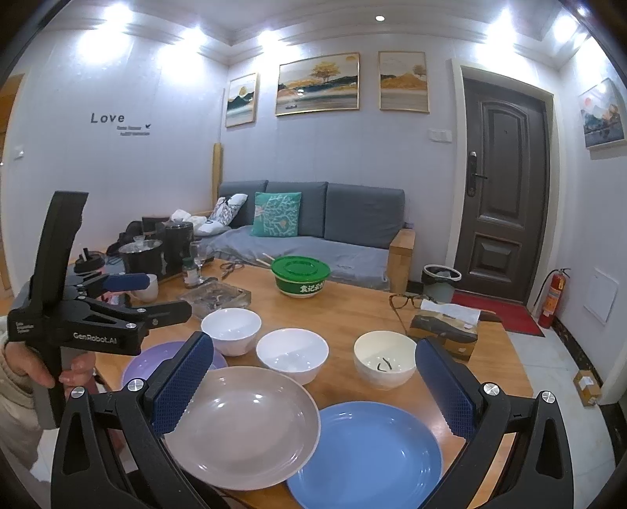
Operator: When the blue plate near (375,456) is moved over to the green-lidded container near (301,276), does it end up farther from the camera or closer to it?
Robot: Farther.
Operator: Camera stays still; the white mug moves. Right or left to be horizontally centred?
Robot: Right.
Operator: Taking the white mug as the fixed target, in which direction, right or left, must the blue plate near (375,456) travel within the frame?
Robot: Left.
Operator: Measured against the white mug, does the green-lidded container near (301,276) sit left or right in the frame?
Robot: Right.
